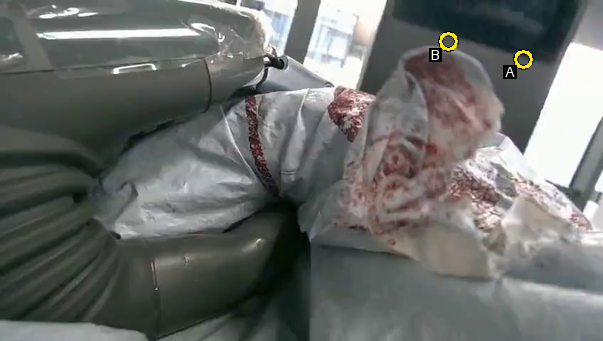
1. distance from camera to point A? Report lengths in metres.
roughly 0.241 m
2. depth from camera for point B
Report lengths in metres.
roughly 0.243 m
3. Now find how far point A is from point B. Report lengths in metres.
roughly 0.062 m
